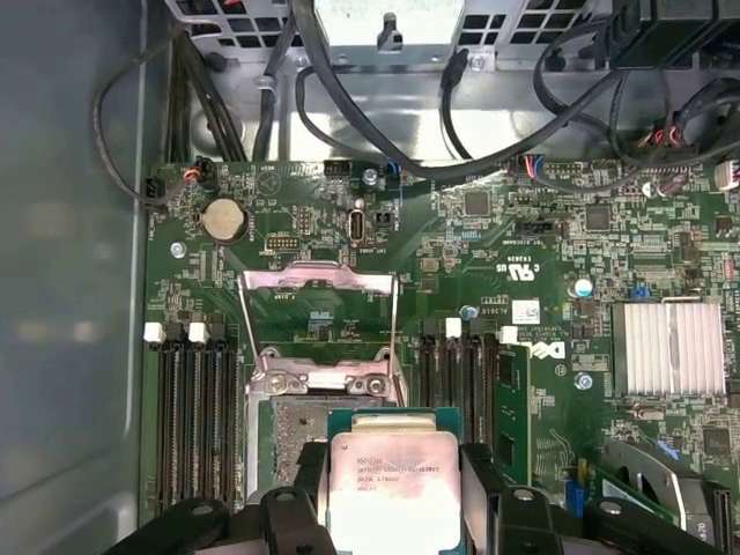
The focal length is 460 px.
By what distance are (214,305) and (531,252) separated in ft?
0.509

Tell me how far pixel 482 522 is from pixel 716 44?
18.2 centimetres

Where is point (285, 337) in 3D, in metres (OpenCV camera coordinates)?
(-0.039, 0.026, 0.221)

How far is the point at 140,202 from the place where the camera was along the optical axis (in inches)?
8.72

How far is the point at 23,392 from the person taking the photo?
151 mm

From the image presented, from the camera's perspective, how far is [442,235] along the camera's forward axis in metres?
0.223

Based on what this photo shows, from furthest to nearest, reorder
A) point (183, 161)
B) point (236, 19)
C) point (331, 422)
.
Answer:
1. point (183, 161)
2. point (236, 19)
3. point (331, 422)

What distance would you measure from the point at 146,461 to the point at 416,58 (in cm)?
21.1

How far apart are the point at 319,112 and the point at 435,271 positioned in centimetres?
10.5

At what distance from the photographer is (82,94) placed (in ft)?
0.593

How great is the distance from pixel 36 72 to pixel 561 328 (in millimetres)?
234

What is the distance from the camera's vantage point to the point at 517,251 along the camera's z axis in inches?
8.70

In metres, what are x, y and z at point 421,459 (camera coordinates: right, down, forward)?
(0.018, 0.058, 0.150)

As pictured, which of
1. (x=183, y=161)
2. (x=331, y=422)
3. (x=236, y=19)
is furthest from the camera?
(x=183, y=161)

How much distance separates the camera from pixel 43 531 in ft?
0.525

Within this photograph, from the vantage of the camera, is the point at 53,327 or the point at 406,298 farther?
the point at 406,298

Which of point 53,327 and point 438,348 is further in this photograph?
point 438,348

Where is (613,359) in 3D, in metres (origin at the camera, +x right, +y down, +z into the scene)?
(0.117, 0.036, 0.216)

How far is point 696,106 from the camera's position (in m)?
0.206

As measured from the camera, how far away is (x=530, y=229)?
21.5cm

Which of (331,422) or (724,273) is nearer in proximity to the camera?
(331,422)

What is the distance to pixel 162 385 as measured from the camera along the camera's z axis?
0.218 meters

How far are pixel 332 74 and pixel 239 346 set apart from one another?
0.129 metres
